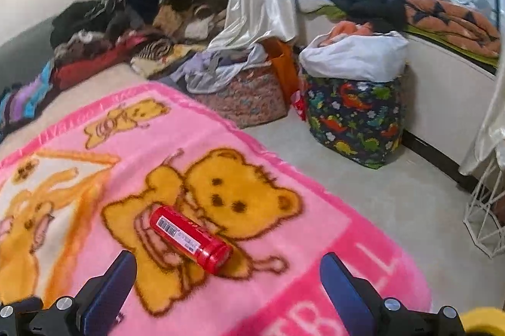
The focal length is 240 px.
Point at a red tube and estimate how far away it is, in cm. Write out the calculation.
Location: (189, 240)
Endpoints: (179, 250), (198, 224)
Size in pixels = √((198 - 179)² + (250 - 224)²) = 32 px
Actual size ≈ 3.1 cm
Distance = focal length × actual size / size in pixels = 240 × 3.1 / 32 = 23.2 cm
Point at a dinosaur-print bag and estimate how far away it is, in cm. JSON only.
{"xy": [356, 118], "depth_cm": 85.6}
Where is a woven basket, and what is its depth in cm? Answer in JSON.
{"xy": [245, 96], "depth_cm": 119.5}
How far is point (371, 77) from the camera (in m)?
0.698
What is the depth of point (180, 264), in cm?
22.3
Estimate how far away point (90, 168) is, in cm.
36.3
